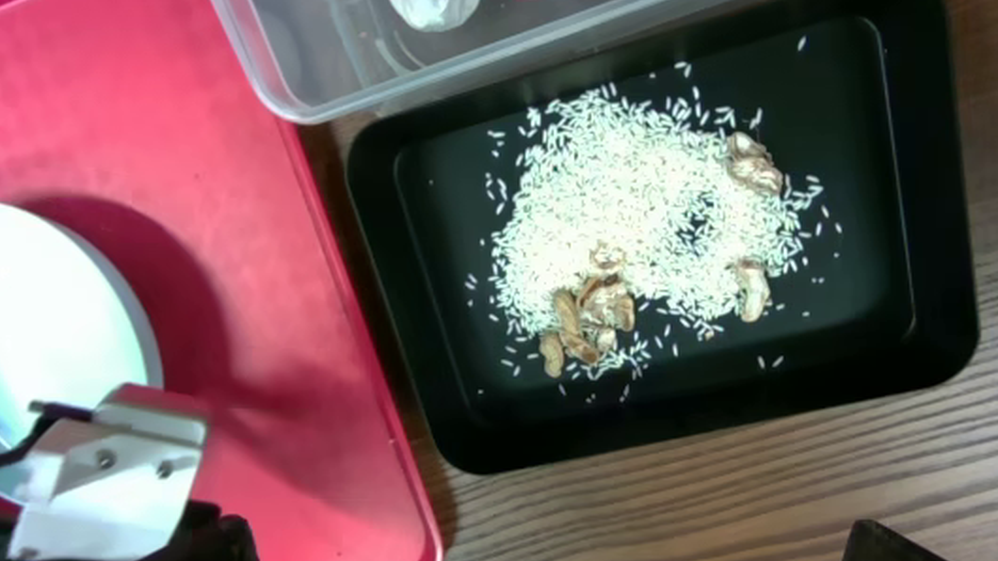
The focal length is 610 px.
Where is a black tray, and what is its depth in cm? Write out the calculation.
Location: (852, 93)
Opposite edges: (381, 287), (959, 170)
Apparent size = √((959 - 381)² + (287 - 170)²) = 590 px
Real size ≈ 27.6 cm
Depth = focal length × real size / apparent size = 610 × 27.6 / 590 = 28.5 cm
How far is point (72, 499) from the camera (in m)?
0.22
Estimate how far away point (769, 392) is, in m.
0.33
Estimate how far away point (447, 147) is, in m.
0.32
